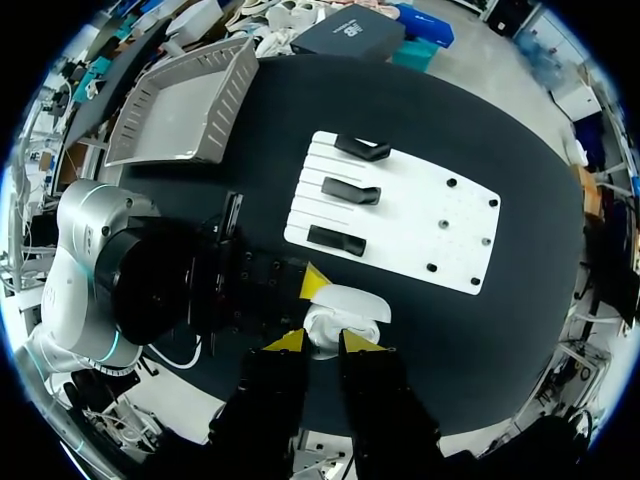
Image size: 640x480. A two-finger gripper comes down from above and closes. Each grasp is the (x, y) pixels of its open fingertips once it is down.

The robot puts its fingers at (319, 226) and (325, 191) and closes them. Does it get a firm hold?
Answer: No

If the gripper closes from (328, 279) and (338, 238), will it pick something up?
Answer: No

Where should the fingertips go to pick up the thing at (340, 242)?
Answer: [[332, 255], [341, 223]]

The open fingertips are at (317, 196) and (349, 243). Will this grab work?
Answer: No

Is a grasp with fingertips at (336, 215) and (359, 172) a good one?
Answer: Yes

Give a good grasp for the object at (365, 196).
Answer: [[346, 210], [354, 178]]

